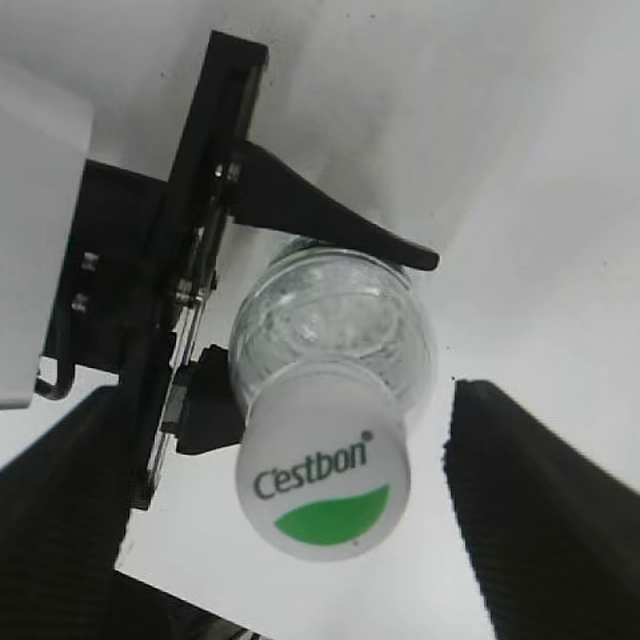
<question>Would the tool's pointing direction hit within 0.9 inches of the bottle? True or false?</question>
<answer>True</answer>
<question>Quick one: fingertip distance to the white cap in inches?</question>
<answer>0.4 inches</answer>
